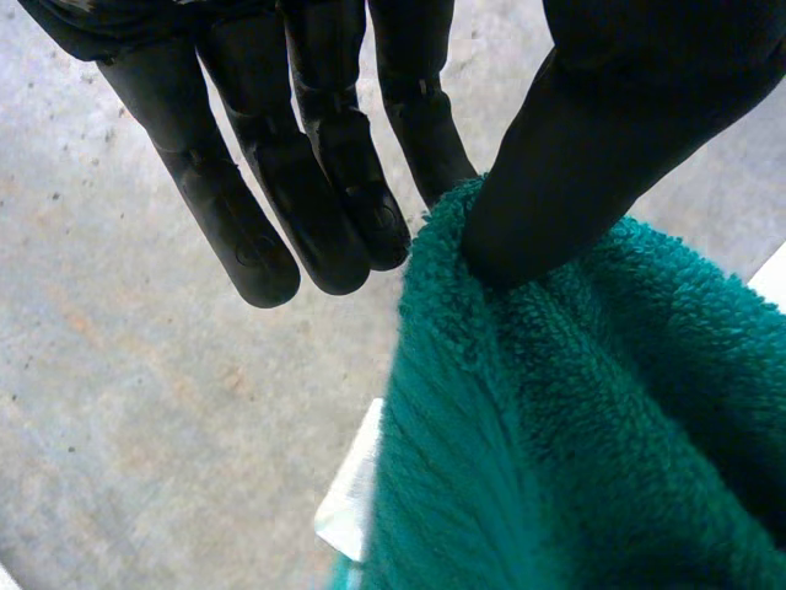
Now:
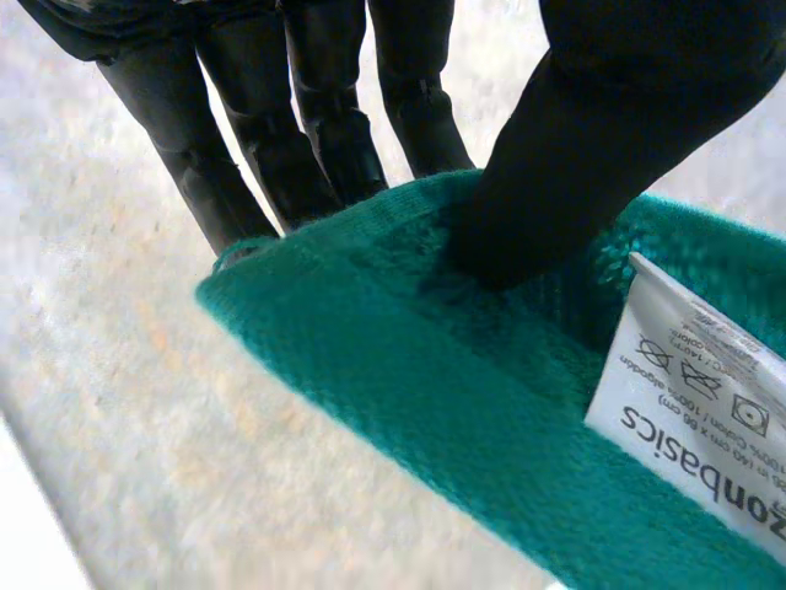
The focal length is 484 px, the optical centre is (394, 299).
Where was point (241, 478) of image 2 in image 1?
[191, 456]
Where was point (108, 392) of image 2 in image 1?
[26, 385]
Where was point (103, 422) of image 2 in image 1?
[23, 419]
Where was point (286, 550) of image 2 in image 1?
[252, 523]
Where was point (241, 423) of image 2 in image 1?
[183, 397]
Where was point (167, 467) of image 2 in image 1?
[106, 457]
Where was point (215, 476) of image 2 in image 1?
[162, 458]
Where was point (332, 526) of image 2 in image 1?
[298, 491]
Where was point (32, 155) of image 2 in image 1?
out of view
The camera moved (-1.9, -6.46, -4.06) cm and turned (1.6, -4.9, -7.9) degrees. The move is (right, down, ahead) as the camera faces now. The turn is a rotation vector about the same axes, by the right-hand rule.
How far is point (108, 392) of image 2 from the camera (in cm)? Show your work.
Same point in image 1: (26, 385)
Lens distortion: small
Without the rotation = (26, 385) rotated by (-1.6, 4.9, 7.9) degrees = (78, 348)
Parallax in y = 348 - 392 = -44 px
Pixels from centre = 348 - 299 = 49 px
Depth = (focal length * move down - pixels from centre * move ahead) / parallax = (484 * (-6.46) - 49 * (-4.06)) / (-44) = (-3126.64 - (-198.94)) / (-44) = -2927.7 / (-44) = 66.5 cm
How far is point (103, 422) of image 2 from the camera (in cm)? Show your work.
Same point in image 1: (23, 419)
Lens distortion: small
Without the rotation = (23, 419) rotated by (-1.6, 4.9, 7.9) degrees = (70, 379)
Parallax in y = 379 - 422 = -43 px
Pixels from centre = 379 - 299 = 80 px
Depth = (focal length * move down - pixels from centre * move ahead) / parallax = (484 * (-6.46) - 80 * (-4.06)) / (-43) = (-3126.64 - (-324.8)) / (-43) = -2801.84 / (-43) = 65.2 cm
